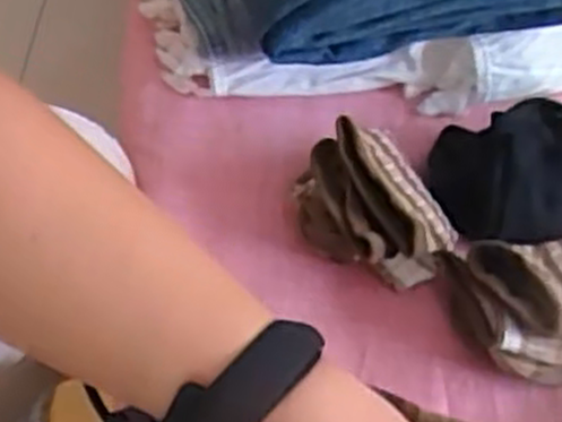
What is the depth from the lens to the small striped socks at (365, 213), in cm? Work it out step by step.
Edge pixels: (310, 151), (457, 245)
Real size parallel to the image plane ≈ 9.6 cm
Apparent size = sqrt((457 - 310)^2 + (245 - 151)^2) = 174 px
Focal length ≈ 900 px
Distance = focal length * real size / apparent size = 900 * 9.6 / 174 = 49.7 cm
